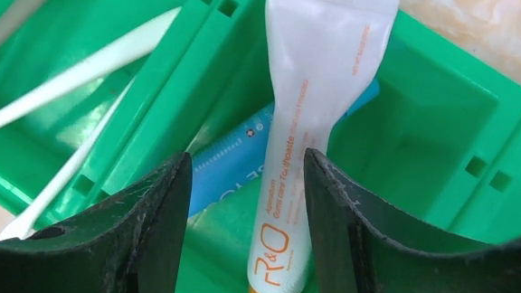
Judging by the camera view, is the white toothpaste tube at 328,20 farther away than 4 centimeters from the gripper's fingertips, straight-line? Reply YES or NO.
YES
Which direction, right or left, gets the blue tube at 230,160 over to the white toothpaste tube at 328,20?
right
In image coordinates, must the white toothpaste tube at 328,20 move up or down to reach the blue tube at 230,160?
down
